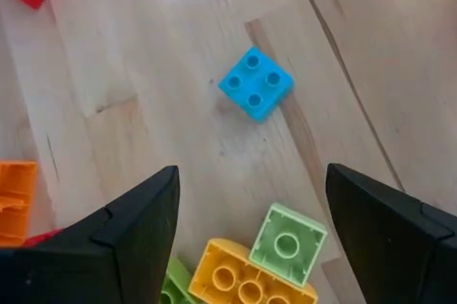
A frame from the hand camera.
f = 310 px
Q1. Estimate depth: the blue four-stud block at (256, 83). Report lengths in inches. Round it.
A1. 7

